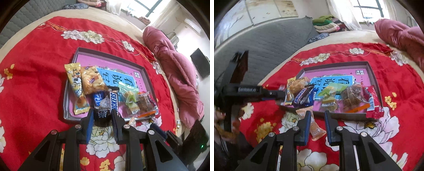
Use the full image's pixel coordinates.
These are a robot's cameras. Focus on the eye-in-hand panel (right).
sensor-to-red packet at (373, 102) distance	12.8 centimeters
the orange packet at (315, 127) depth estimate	15.3 centimeters
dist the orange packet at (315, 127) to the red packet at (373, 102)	12.7 centimeters
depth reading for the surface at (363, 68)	27.6 centimeters
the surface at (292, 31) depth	88.7 centimeters
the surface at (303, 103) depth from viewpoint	21.6 centimeters
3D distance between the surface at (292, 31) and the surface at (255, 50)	65.3 centimeters
